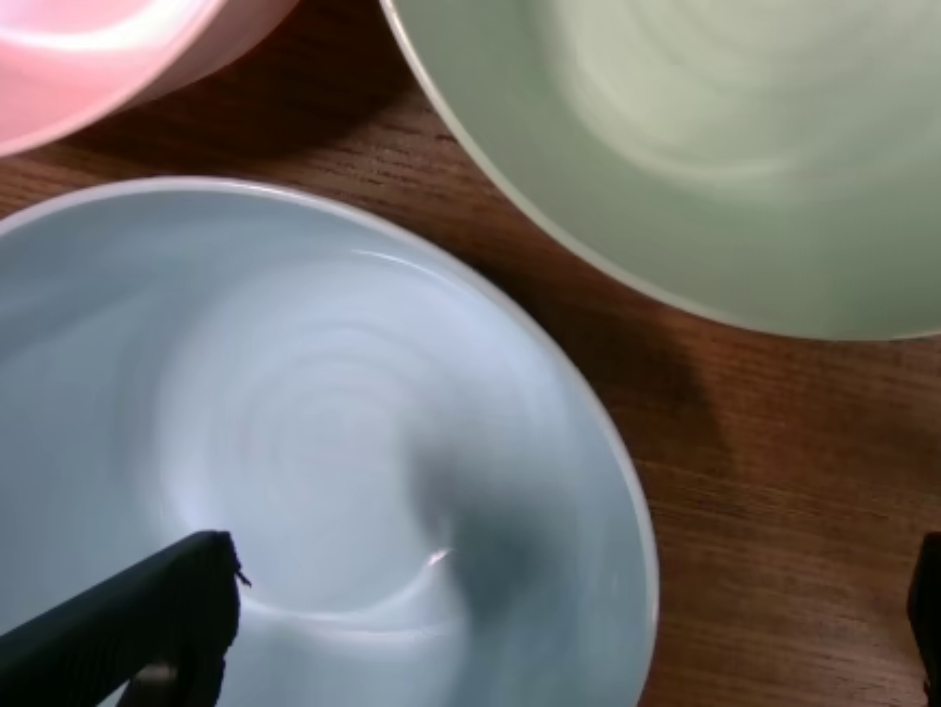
[request] What distance is the pale pink bowl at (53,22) from the robot's fingertips in meters? Number only.
[reply] 0.133
